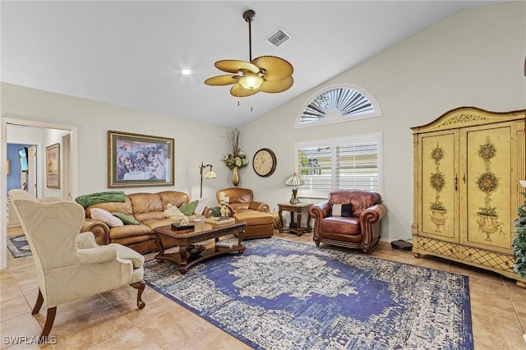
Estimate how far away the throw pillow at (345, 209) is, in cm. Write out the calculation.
Opposite edges: (346, 203), (346, 217)
Actual size ≈ 24.6 cm
Size in the image = 217 − 203 = 14 px
Focal length ≈ 250 px
Depth = focal length × actual size / size in the image = 250 × 24.6 / 14 = 439.3 cm
